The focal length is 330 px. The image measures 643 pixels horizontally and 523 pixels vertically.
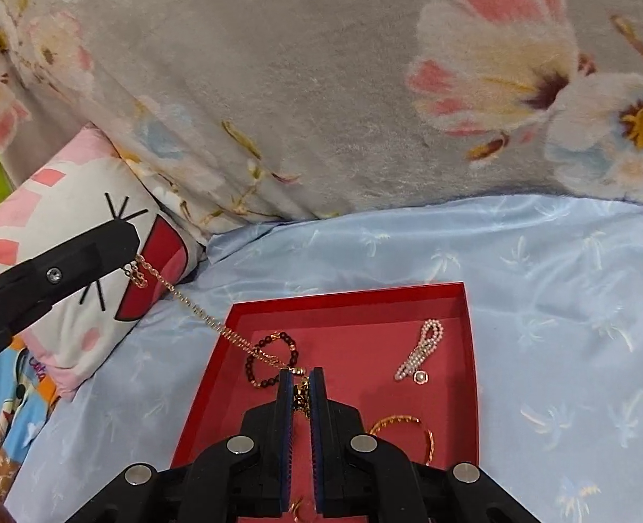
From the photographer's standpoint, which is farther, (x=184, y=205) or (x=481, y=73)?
(x=184, y=205)

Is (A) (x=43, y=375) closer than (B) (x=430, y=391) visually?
No

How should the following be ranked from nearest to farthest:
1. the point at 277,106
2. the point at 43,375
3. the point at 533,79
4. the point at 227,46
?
1. the point at 533,79
2. the point at 227,46
3. the point at 277,106
4. the point at 43,375

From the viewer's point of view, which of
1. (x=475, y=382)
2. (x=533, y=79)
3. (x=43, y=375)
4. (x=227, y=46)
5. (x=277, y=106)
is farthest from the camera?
(x=43, y=375)

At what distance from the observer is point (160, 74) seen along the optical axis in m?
0.32

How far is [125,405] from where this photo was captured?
13.66 inches

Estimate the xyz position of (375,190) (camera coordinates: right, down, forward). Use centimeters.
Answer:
(7.1, -9.3, 42.0)

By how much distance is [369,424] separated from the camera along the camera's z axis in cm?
25.2

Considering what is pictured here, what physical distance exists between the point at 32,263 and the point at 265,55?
0.990ft

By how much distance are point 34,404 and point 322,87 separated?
64.0 cm

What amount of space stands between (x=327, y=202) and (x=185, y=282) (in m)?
0.31

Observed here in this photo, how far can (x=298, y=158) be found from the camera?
0.40m

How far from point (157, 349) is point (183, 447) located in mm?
208

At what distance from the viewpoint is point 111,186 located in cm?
45.3

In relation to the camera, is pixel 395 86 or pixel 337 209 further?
pixel 337 209

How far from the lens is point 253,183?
459mm

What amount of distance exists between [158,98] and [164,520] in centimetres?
44.4

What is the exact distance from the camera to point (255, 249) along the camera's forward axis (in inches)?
18.46

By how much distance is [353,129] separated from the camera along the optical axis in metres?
0.35

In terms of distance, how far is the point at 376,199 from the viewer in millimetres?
432

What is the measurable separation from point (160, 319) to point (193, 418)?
0.24 meters

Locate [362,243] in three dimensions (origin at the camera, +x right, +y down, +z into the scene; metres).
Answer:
(0.051, -0.022, 0.406)

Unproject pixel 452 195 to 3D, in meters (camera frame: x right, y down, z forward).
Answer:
(0.164, -0.086, 0.387)
